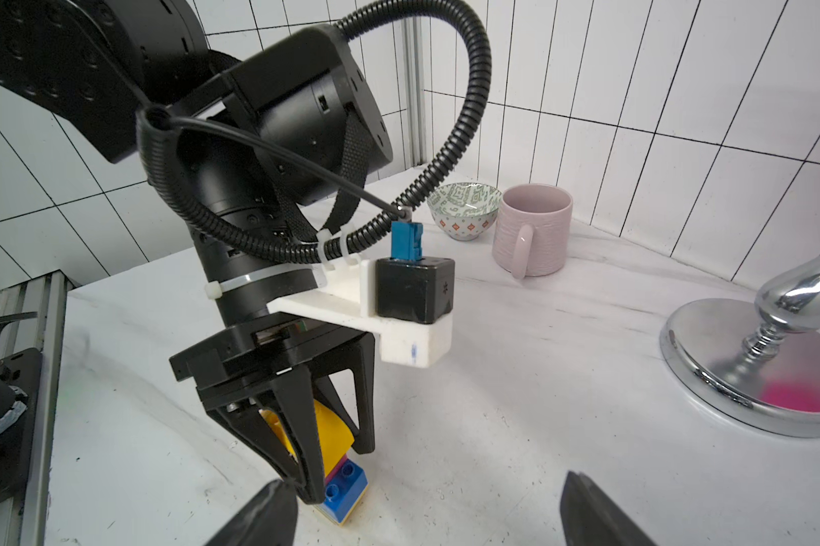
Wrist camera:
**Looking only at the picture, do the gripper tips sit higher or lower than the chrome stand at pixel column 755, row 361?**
Lower

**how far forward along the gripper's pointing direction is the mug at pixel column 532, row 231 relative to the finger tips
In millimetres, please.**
331

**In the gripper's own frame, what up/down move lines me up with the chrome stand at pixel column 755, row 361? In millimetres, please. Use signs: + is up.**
-98

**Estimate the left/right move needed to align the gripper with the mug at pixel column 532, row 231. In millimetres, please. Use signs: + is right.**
+122

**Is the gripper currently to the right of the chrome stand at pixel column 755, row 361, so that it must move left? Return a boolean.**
False

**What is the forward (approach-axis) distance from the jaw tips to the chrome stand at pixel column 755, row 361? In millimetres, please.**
201

